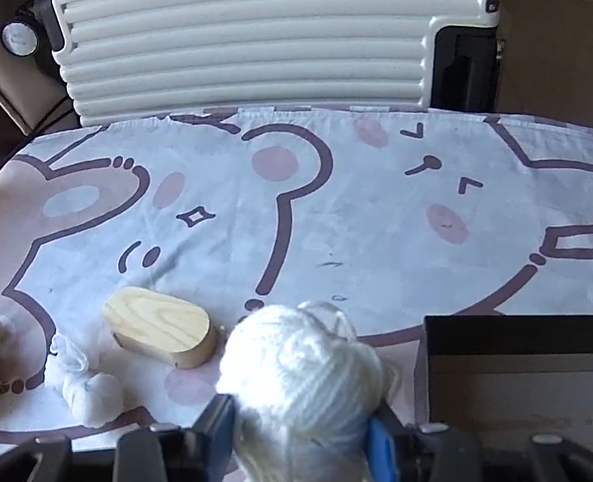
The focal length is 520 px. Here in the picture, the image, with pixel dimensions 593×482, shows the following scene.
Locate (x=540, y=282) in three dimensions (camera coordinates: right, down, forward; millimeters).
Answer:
(186, 30, 370)

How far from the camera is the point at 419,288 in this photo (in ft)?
1.246

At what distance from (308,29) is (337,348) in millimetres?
423

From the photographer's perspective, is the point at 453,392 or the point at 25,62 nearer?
the point at 453,392

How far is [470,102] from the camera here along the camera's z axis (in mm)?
524

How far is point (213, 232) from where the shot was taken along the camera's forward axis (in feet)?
1.445

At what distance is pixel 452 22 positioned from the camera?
0.452 m

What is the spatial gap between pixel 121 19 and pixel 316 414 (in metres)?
0.485

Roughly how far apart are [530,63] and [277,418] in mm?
1016

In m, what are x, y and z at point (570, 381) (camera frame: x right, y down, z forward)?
(0.185, 0.092, 0.309)

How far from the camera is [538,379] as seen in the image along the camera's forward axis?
0.315 m

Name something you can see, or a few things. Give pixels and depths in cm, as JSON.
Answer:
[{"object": "black box", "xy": [559, 346], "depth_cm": 29.5}, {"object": "yarn ball", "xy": [303, 388], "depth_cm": 11.6}]

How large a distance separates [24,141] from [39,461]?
24.66 inches

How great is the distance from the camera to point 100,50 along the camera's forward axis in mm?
506

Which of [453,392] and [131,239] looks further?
[131,239]

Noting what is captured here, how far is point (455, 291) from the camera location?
37.4 cm

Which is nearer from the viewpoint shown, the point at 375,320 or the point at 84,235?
the point at 375,320

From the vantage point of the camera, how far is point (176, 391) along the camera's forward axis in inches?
13.56
